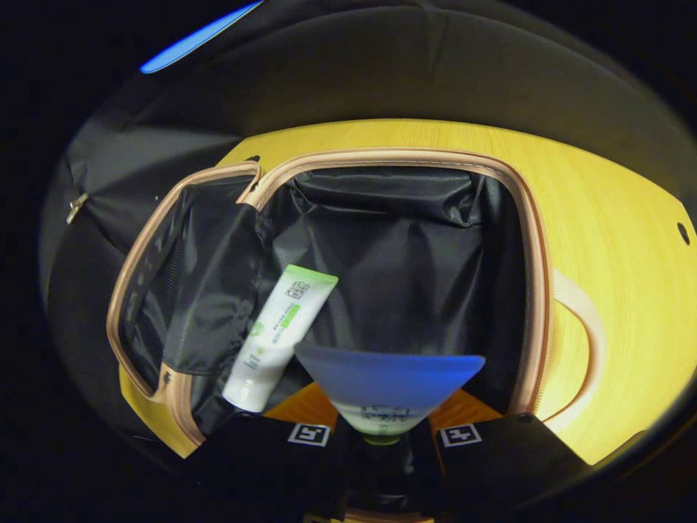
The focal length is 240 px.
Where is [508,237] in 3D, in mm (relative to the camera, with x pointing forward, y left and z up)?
(131, -109, 20)

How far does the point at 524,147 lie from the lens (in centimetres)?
22.5

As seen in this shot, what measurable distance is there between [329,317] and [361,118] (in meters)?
0.35

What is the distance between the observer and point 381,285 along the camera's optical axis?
0.598 feet

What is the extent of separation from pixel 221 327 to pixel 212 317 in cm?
1.4

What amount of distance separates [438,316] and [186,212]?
0.34 metres

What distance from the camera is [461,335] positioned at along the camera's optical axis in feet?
0.47

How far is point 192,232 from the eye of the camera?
0.24 metres

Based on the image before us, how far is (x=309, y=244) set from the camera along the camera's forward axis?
0.23 metres

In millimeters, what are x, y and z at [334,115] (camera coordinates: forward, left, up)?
(324, 34, 280)

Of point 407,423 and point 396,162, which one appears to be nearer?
point 407,423

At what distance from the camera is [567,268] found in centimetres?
14.5

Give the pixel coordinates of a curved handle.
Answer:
(597, 340)

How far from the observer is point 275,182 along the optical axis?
219 millimetres

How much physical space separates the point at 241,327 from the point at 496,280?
0.21m

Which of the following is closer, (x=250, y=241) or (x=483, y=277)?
(x=483, y=277)

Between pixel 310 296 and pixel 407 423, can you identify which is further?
pixel 310 296

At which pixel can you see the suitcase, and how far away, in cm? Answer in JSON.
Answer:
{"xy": [530, 240], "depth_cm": 10.5}

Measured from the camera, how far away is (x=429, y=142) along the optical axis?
0.26 metres
